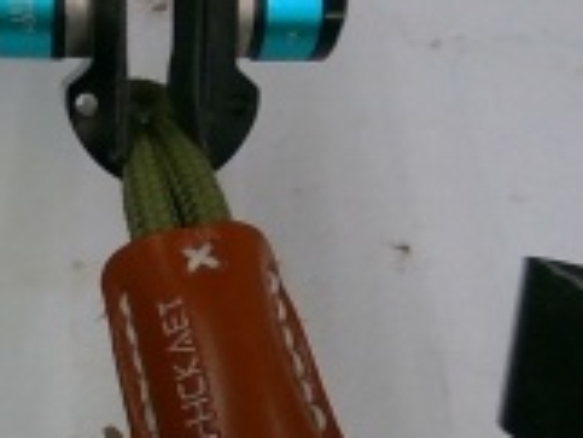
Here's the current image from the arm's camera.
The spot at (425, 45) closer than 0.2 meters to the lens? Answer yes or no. No
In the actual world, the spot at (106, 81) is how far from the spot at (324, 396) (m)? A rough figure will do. The distance is about 0.06 meters.
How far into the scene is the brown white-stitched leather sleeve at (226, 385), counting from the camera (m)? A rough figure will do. Roughly 0.08 meters from the viewpoint.
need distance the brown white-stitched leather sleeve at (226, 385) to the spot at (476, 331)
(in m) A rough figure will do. The distance is about 0.22 meters.
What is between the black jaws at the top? A looped cord is between the black jaws.
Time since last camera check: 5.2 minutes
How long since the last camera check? 5.2 minutes
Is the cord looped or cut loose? Looped
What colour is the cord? The cord is olive green.
